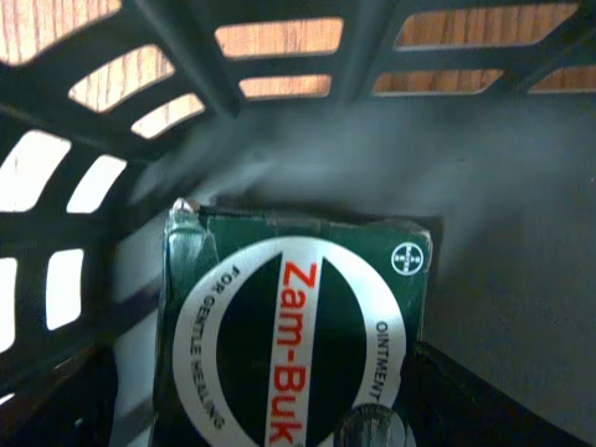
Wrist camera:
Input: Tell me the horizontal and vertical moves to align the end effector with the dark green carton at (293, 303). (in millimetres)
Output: 9 millimetres right, 15 millimetres up
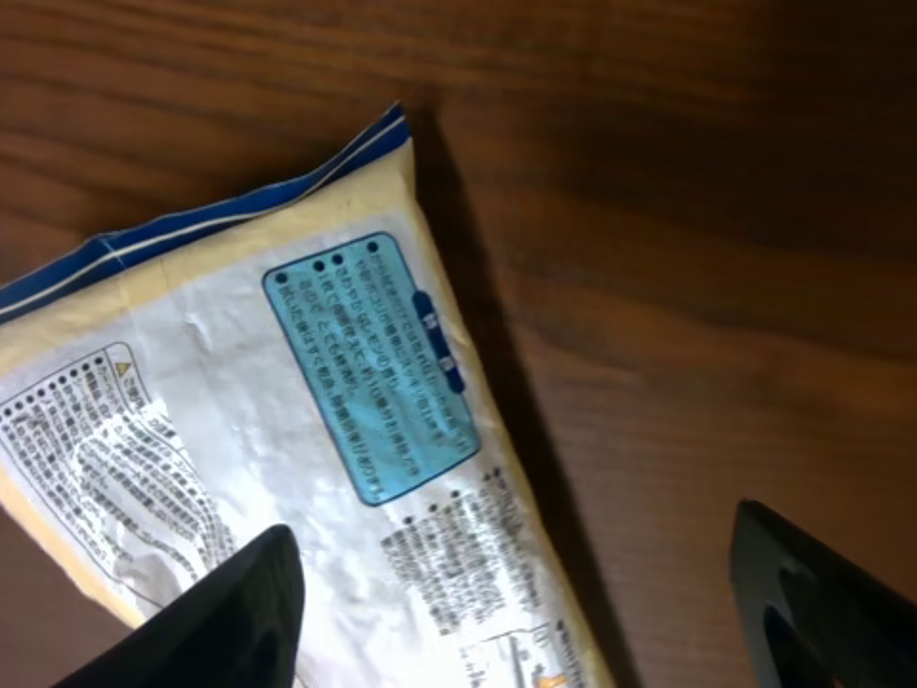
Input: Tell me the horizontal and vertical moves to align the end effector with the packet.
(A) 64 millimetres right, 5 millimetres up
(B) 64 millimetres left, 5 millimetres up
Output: (B)
